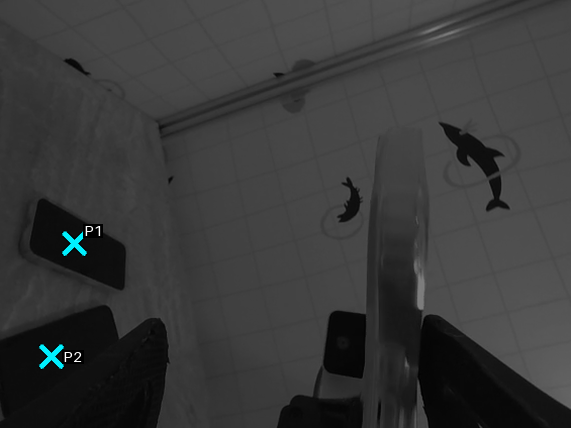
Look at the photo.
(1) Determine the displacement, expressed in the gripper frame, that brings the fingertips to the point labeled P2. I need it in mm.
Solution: left 232, down 237, forward 199
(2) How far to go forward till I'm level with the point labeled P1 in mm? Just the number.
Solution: 307
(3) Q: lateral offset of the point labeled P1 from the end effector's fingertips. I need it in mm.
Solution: left 246
